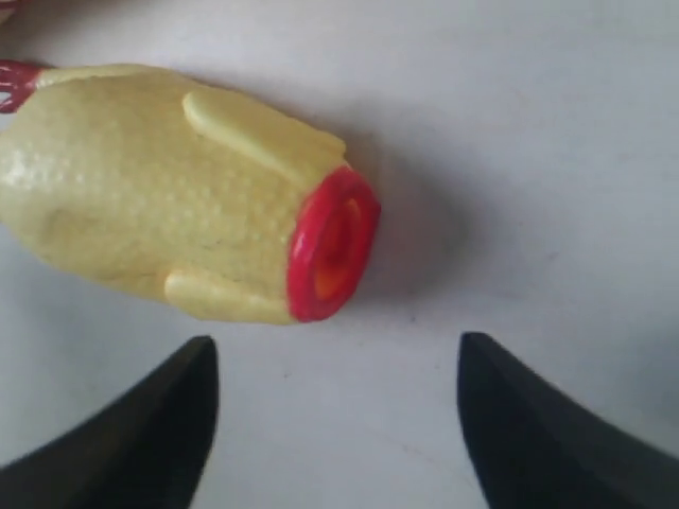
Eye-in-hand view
hand-frame displacement to the whole rubber chicken at pixel [156, 185] (inches; use signs: + is right and down and forward) = -2, -1, +2
